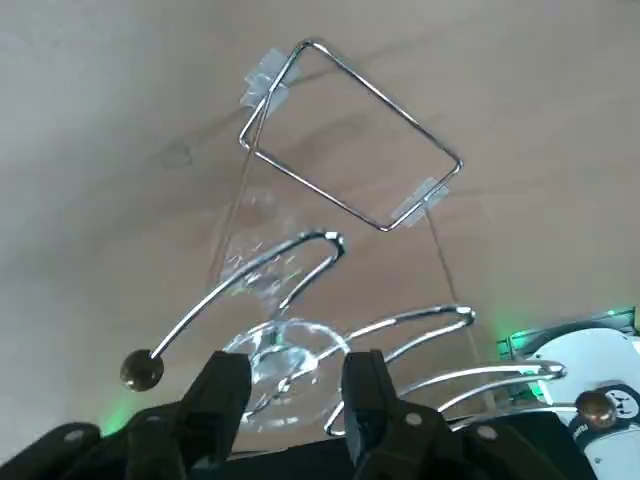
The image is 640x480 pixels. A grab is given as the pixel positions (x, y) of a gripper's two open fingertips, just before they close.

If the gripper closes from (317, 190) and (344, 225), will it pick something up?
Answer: No

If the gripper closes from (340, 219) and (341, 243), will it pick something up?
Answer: No

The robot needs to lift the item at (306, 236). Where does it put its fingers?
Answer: [[253, 229], [289, 263]]

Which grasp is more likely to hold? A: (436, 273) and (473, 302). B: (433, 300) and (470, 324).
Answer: B

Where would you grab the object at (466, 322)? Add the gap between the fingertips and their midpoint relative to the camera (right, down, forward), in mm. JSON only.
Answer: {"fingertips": [[422, 321], [440, 337]], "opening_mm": 56, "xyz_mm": [165, 130, 586]}

